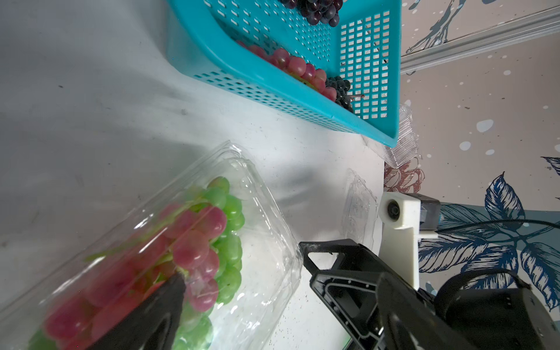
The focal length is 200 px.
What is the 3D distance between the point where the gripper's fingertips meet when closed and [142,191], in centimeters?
12.2

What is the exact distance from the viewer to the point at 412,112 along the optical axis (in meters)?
0.648

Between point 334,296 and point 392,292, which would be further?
point 334,296

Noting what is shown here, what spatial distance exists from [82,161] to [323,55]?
348 mm

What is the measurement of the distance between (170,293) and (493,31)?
33.56 inches

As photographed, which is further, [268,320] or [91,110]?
[268,320]

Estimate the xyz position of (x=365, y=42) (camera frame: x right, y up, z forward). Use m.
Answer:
(0.150, 0.210, 0.342)

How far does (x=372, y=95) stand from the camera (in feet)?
1.104

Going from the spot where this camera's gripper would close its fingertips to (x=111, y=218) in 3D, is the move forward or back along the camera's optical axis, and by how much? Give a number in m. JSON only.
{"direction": "forward", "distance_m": 0.041}

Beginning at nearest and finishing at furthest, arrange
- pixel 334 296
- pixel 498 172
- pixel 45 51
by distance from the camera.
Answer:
pixel 45 51 → pixel 334 296 → pixel 498 172

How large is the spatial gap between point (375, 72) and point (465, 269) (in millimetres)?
559

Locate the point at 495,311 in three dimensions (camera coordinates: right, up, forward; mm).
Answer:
(193, -118, 175)

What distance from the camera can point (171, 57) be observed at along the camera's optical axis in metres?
0.150

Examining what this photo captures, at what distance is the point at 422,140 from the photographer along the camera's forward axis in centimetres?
62.0

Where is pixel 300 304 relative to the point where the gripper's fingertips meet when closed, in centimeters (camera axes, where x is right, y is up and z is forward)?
(3.4, -14.5, 21.4)

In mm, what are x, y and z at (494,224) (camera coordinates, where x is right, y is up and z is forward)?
(543, -126, 493)

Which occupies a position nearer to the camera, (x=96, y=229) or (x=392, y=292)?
(x=392, y=292)

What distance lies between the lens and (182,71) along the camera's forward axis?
0.521ft

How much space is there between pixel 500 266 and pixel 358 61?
58.3 centimetres

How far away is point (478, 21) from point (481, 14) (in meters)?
0.023

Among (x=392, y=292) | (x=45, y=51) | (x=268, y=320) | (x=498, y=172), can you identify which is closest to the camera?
(x=392, y=292)

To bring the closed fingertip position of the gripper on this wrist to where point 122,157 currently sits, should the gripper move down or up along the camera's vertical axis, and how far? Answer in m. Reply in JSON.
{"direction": "up", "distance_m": 0.059}

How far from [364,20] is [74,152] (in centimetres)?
42.5

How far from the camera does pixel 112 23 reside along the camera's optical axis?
0.134 metres

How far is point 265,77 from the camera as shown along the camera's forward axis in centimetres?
10.0

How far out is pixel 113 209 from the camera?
0.137 m

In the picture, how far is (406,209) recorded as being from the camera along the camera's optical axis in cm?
19.2
